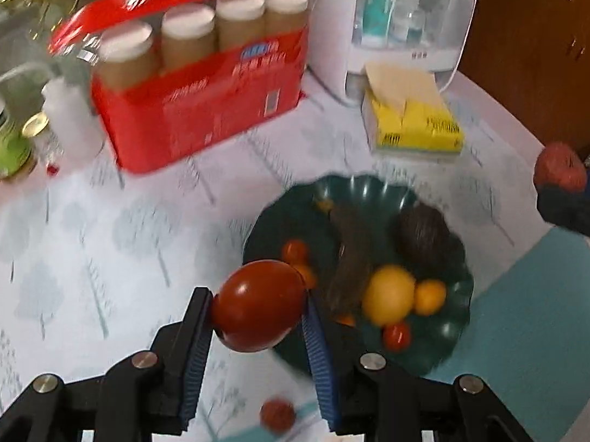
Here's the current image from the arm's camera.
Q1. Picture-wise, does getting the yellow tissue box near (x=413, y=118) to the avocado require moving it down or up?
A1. down

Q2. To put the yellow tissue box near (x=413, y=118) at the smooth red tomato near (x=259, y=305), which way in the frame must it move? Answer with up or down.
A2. down

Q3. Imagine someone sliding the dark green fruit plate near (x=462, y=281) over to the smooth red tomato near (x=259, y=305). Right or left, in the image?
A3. left

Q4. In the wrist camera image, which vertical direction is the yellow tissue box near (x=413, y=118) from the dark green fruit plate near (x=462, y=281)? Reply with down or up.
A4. up

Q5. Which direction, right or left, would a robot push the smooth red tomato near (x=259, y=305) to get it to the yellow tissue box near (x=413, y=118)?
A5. right

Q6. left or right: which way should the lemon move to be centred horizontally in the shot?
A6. left

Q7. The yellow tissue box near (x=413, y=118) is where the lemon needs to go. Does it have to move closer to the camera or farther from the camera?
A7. farther

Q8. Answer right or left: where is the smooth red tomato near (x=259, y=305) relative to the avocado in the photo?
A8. left

